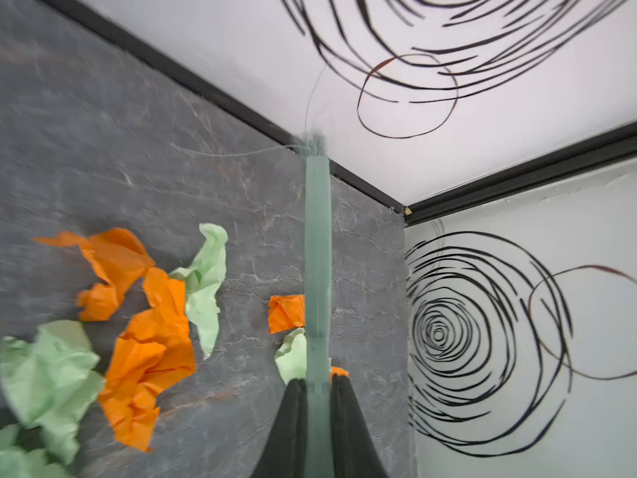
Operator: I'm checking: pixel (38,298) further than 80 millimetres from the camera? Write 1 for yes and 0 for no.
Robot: 1
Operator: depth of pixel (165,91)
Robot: It's roughly 26.9 centimetres from the lens.
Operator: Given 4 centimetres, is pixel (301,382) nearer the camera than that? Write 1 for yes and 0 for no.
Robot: 0
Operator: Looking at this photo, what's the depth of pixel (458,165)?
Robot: It's 42.3 centimetres away.
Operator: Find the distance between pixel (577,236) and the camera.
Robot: Roughly 35.4 centimetres from the viewpoint.
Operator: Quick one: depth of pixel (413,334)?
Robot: 49.1 centimetres or so.
